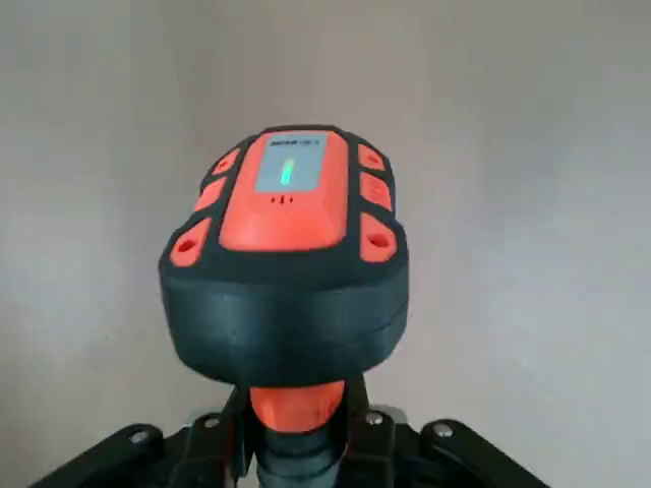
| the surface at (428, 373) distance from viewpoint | 14.2 inches |
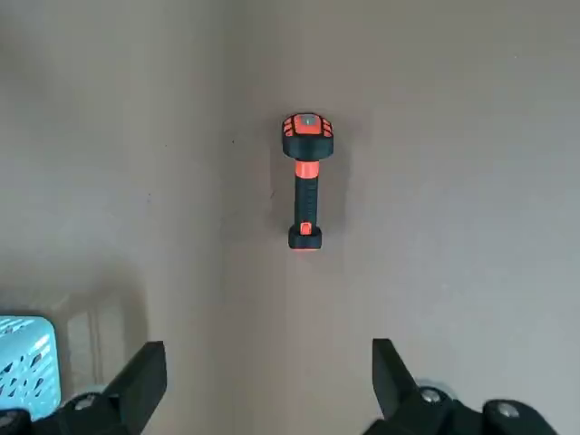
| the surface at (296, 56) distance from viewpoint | 20.2 inches |
